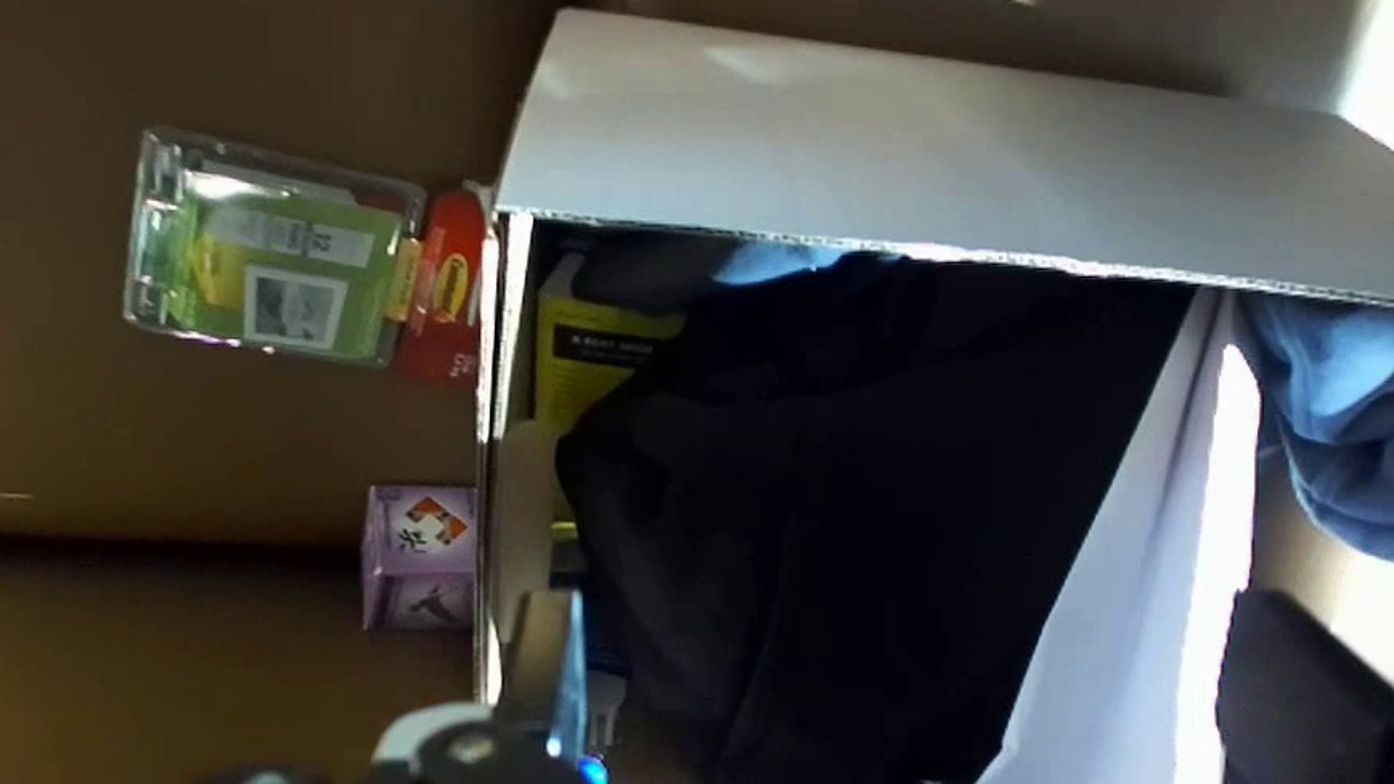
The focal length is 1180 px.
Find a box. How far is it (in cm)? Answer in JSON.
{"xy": [416, 555], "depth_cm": 64.5}
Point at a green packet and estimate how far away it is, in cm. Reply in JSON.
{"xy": [273, 246], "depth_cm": 55.0}
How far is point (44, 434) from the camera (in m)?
0.600
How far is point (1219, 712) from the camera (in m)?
0.161
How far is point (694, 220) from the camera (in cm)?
34.9
